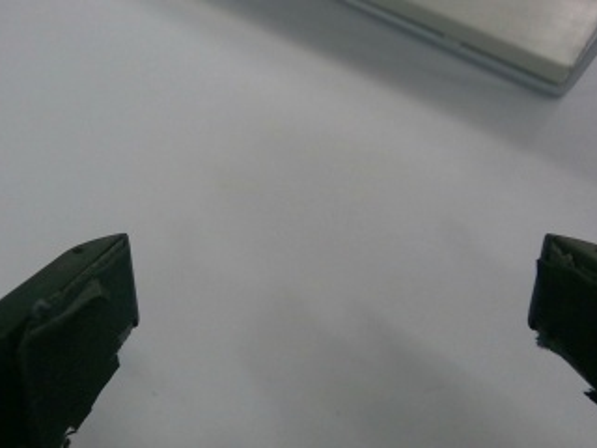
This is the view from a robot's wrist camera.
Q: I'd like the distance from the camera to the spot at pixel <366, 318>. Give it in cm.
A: 13.8 centimetres or so.
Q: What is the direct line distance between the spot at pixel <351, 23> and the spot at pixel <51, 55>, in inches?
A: Looks like 6.2 inches.
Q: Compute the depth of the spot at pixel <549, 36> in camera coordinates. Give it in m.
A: The camera is 0.195 metres from the spot at pixel <549, 36>.
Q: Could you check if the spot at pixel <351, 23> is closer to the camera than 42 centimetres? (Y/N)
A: Y
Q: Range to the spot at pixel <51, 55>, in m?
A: The camera is 0.203 metres from the spot at pixel <51, 55>.
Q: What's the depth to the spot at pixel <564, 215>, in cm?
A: 16.0 centimetres, roughly.
